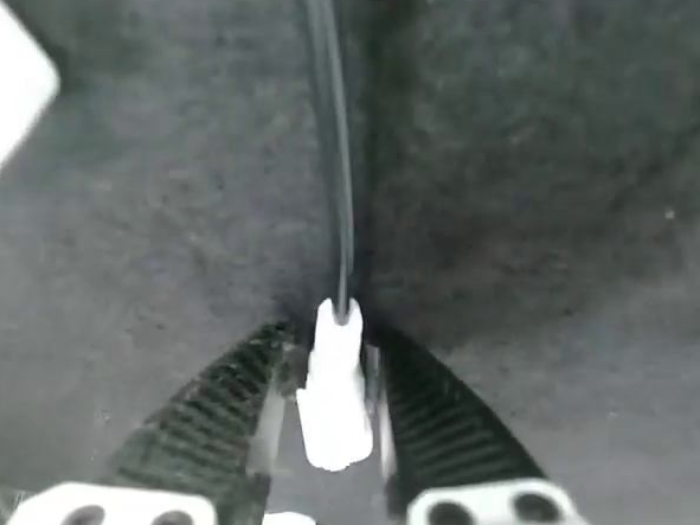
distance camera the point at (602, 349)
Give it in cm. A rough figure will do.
approximately 11 centimetres

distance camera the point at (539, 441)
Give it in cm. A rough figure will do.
approximately 15 centimetres

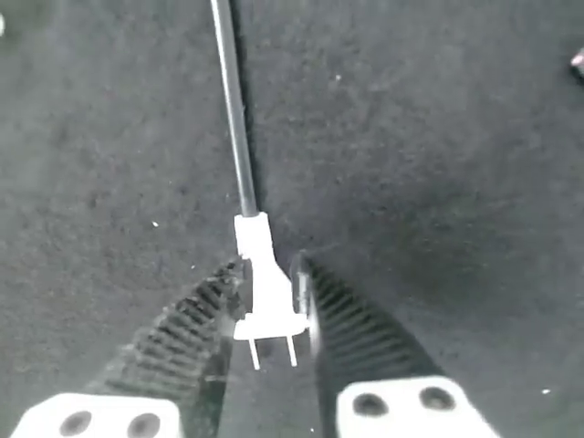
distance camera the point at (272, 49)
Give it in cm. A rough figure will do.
approximately 11 centimetres

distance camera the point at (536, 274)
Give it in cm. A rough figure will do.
approximately 14 centimetres

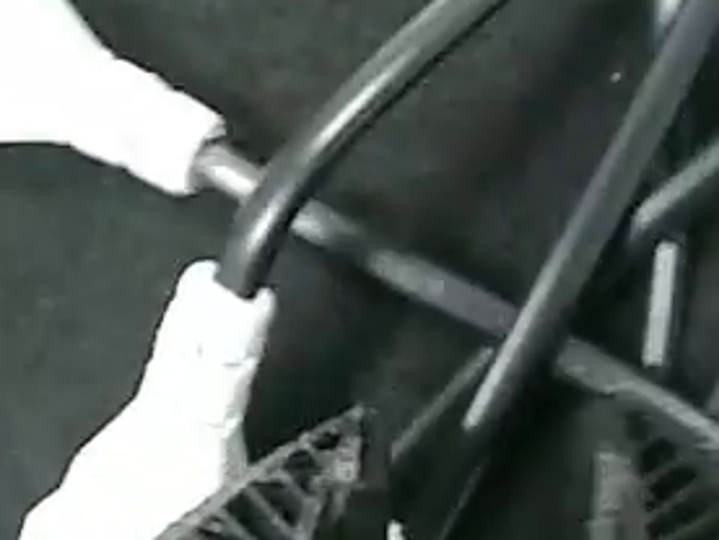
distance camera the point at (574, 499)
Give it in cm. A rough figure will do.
approximately 13 centimetres

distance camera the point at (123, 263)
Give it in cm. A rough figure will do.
approximately 14 centimetres

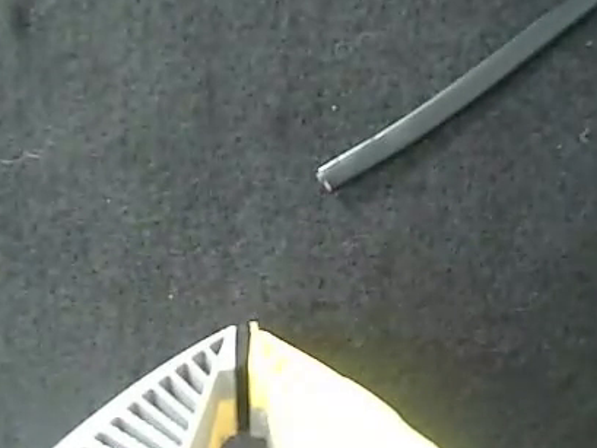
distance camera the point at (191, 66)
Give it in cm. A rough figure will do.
approximately 14 centimetres

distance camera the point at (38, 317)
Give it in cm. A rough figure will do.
approximately 14 centimetres

